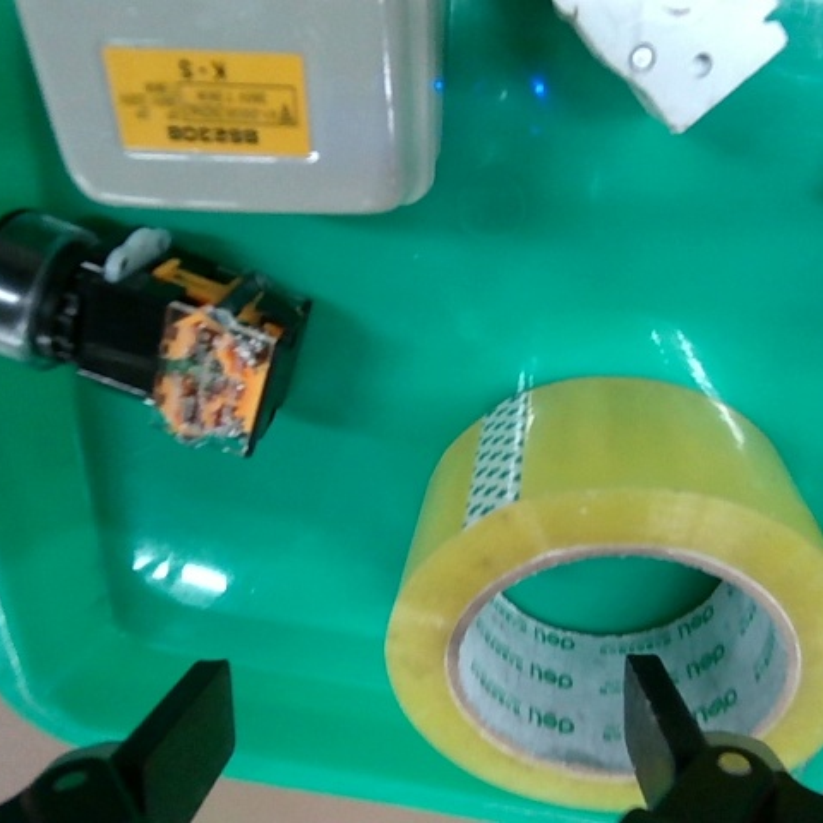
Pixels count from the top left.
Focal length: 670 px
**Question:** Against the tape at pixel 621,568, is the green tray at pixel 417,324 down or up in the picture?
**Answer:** up

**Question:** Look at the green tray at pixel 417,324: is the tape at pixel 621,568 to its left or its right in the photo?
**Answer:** right

